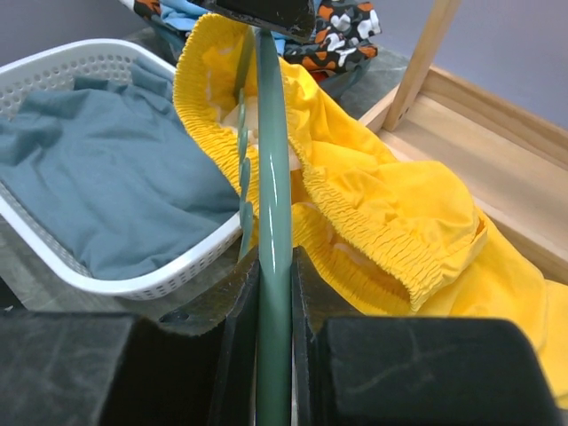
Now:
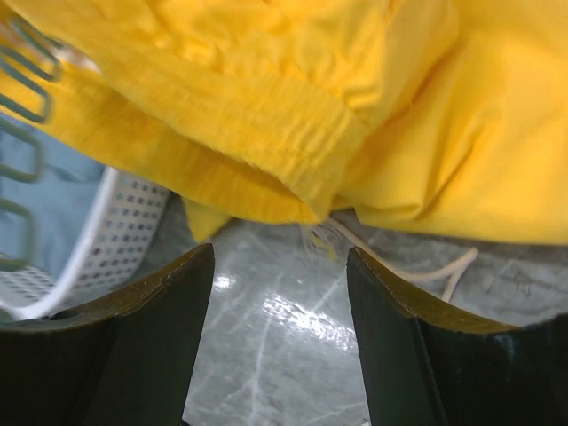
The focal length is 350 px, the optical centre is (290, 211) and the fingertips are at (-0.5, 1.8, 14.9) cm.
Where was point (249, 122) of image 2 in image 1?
[394, 253]
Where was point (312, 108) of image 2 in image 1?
[428, 264]
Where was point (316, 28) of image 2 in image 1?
[438, 226]
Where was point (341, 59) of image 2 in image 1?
[443, 247]
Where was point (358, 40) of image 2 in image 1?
[456, 243]
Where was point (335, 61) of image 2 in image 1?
[440, 246]
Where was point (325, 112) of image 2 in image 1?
[433, 269]
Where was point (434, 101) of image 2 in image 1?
[452, 289]
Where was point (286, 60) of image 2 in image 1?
[414, 230]
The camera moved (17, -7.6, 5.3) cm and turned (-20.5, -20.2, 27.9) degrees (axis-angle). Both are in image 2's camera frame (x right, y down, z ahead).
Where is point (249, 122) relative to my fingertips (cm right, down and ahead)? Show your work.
Match in image 1: (394, 253)
Lens distortion: small
With the camera's turn undone = (394, 253) rotated by (20.5, 20.2, -27.9) degrees = (533, 21)
Parallax in x = 533 - 249 = 284 px
Pixels from centre = 533 - 290 = 243 px
Depth = (focal length * move right - pixels from centre * move ahead) / parallax = (350 * 17 - 243 * 5.3) / 284 = (5950 - 1287.9) / 284 = 4662.1 / 284 = 16.4 cm
Right of the camera = (x - centre x) * depth / focal length = (249 - 290) * 16.4 / 350 = -1.9 cm
Down from the camera = (y - centre y) * depth / focal length = (122 - 211) * 16.4 / 350 = -4.2 cm
Offset = (right, down, depth) - fingertips = (-1.9, -4.2, 16.4) - (-0.5, 1.8, 14.9) = (-1.4, -6.0, 1.5) cm
Between the fingers? no
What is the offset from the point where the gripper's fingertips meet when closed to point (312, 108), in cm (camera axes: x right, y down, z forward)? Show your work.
Match in image 1: (428, 264)
Lens distortion: small
With the camera's turn undone = (428, 264) rotated by (20.5, 20.2, -27.9) degrees = (588, 7)
Parallax in x = 588 - 312 = 276 px
Pixels from centre = 588 - 290 = 298 px
Depth = (focal length * move right - pixels from centre * move ahead) / parallax = (350 * 17 - 298 * 5.3) / 276 = (5950 - 1579.4) / 276 = 4370.6 / 276 = 15.8 cm
Right of the camera = (x - centre x) * depth / focal length = (312 - 290) * 15.8 / 350 = 1.0 cm
Down from the camera = (y - centre y) * depth / focal length = (108 - 211) * 15.8 / 350 = -4.6 cm
Offset = (right, down, depth) - fingertips = (1.0, -4.6, 15.8) - (-0.5, 1.8, 14.9) = (1.5, -6.4, 0.9) cm
Between the fingers? no
